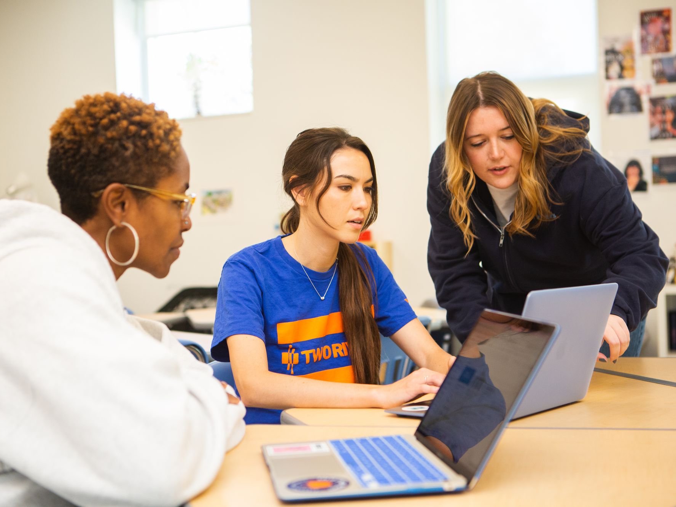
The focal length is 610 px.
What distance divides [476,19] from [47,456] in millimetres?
4508

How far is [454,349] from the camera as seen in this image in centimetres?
359

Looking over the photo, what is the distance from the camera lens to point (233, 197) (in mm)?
4918

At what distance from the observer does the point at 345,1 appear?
15.1ft

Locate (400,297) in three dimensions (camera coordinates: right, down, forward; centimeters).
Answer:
(18, 12, 173)

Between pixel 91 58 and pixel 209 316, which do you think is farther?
pixel 91 58

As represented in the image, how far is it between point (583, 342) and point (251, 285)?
2.48 ft

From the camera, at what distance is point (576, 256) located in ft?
5.92

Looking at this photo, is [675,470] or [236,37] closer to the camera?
[675,470]

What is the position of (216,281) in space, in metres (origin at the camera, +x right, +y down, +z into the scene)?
(-1.01, 0.23, 5.04)

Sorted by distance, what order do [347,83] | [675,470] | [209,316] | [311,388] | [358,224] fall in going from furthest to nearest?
[347,83], [209,316], [358,224], [311,388], [675,470]

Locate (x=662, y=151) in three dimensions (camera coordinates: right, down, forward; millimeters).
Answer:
(2087, -659, 3985)

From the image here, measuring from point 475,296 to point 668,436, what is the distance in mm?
789

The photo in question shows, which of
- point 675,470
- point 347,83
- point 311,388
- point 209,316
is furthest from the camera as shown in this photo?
point 347,83

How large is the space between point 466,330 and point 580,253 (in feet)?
1.45

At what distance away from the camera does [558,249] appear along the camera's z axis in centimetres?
179

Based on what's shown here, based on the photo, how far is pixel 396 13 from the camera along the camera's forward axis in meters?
4.49

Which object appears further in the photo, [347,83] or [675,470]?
[347,83]

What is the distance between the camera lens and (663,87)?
399 centimetres

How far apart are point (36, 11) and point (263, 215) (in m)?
2.71

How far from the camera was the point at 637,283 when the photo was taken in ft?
4.86

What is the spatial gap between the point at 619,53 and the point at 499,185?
9.76 feet

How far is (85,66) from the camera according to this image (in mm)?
5088
